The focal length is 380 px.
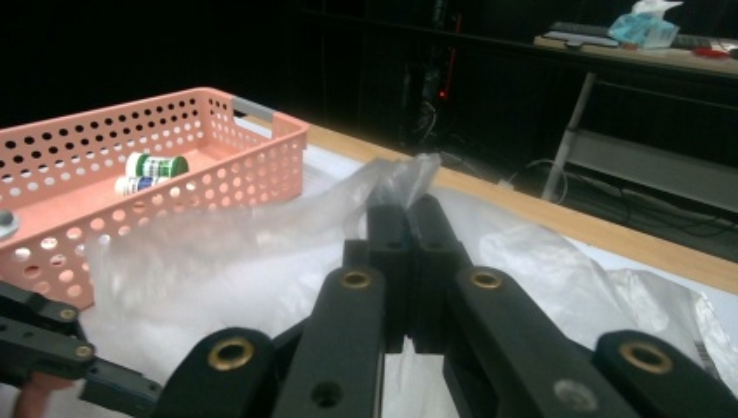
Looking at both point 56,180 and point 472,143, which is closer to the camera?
point 56,180

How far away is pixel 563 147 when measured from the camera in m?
1.52

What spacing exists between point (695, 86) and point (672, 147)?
2.294ft

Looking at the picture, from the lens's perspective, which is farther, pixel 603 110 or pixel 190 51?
pixel 603 110

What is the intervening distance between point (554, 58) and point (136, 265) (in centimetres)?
100.9

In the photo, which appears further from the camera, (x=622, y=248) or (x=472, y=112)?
(x=472, y=112)

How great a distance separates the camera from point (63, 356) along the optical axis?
0.16 meters

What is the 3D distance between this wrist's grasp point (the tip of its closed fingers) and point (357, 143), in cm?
50.7

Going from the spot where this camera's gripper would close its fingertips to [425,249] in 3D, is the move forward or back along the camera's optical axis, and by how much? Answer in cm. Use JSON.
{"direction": "back", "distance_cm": 3.4}

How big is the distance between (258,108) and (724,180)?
1591 mm

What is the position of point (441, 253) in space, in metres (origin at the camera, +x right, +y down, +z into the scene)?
(0.015, 0.009, 0.078)

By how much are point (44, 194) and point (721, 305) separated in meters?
0.67

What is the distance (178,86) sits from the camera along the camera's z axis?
3.836 feet

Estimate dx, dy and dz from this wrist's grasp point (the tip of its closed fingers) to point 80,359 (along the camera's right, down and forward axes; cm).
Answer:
(-13.5, 6.0, 5.3)

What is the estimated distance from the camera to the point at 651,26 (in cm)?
100.5

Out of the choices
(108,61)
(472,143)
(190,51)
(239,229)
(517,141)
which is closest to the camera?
(239,229)

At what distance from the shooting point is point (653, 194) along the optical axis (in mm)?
1572

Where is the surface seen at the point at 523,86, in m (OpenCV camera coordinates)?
(0.684, -0.542, 1.666)

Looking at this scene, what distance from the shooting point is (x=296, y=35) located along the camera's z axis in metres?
1.44

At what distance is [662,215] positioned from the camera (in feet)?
5.41

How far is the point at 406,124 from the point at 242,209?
1.61 meters

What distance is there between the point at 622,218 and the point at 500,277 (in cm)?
187.8

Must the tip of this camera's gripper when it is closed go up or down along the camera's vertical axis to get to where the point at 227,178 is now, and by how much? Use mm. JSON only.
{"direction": "up", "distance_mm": 35}

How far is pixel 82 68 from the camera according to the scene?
3.023 ft

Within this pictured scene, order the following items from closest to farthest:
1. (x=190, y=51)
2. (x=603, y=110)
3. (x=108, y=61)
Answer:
(x=108, y=61)
(x=190, y=51)
(x=603, y=110)

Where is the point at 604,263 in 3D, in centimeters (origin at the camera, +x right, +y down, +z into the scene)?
(23.2, 5.4, 36.9)

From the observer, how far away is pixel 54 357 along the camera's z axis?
0.16 metres
